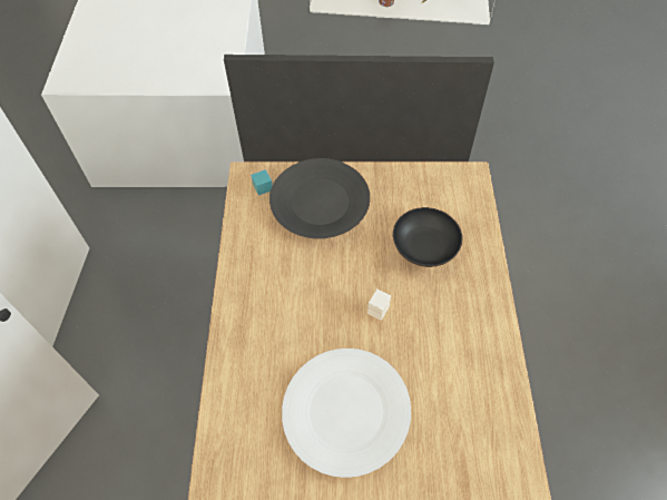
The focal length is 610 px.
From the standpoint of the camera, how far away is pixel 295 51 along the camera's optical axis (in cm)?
263.6

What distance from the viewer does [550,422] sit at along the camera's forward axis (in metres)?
1.77

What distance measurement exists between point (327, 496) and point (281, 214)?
0.58 metres

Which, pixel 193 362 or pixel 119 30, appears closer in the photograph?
pixel 193 362

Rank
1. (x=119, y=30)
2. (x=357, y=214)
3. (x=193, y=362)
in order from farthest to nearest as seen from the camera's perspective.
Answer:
(x=119, y=30)
(x=193, y=362)
(x=357, y=214)

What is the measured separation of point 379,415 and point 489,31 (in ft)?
7.06

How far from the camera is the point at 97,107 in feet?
6.26

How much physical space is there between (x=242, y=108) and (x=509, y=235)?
1.08 m

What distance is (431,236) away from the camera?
131.0 cm

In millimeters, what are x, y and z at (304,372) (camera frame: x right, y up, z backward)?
(-52, -225, -1145)

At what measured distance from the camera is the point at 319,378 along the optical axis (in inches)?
45.01

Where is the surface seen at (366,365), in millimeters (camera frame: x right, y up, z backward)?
(63, -216, -1151)

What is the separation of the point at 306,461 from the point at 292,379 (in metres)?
0.15

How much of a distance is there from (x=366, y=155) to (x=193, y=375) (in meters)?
0.83

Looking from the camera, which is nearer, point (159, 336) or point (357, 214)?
point (357, 214)

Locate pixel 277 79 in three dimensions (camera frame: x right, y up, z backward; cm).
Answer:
(-13.2, 40.4, -144.2)

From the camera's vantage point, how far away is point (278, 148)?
5.416 ft

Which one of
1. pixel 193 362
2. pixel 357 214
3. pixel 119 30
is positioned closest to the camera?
pixel 357 214

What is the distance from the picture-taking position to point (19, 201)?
5.501ft

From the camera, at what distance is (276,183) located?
4.502 ft

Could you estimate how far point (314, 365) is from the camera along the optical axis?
3.778 ft

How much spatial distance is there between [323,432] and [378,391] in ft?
0.40
